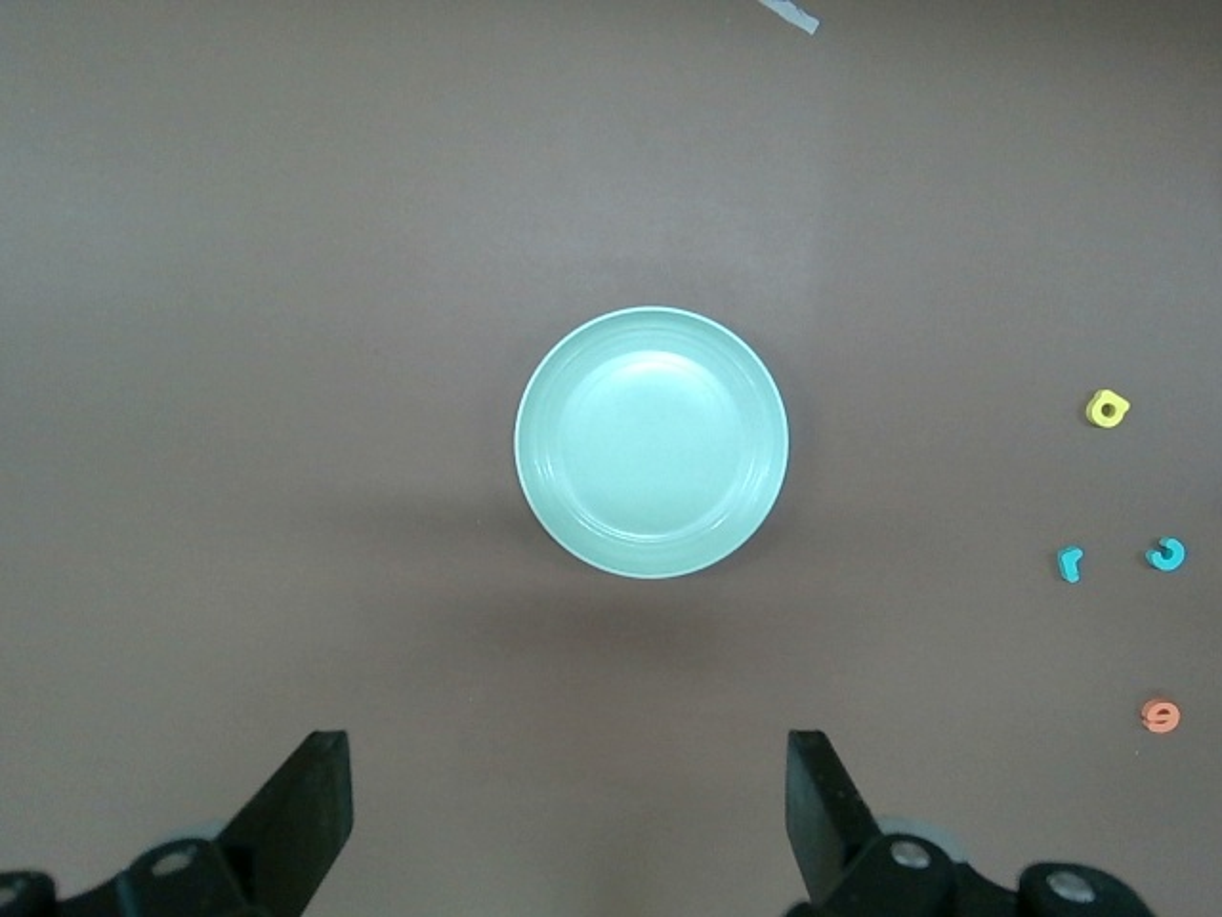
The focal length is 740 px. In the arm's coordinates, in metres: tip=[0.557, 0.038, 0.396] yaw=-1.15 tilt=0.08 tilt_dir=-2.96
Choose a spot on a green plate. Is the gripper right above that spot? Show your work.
Green plate: pixel (652, 444)
Going straight down, the gripper lands at: (613, 461)
Error right in the image: about 0.029 m
Error up in the image: about 0.012 m
Image right, in the arm's axes = (cos(yaw), sin(yaw)) = (cos(-1.15), sin(-1.15)) = (0.408, -0.913)
Image up, in the arm's axes = (-sin(yaw), cos(yaw)) = (0.913, 0.408)
Move = error right * image right + error up * image up = 0.029 * (0.408, -0.913) + 0.012 * (0.913, 0.408) = (0.023, -0.022) m
New position = tip + move = (0.557, 0.038) + (0.023, -0.022) = (0.580, 0.016) m
Distance to move = sqrt(0.023^2 + (-0.022)^2) = 0.032 m
Lined up (within 0.02 m)? 0.032 >= 0.02, so no
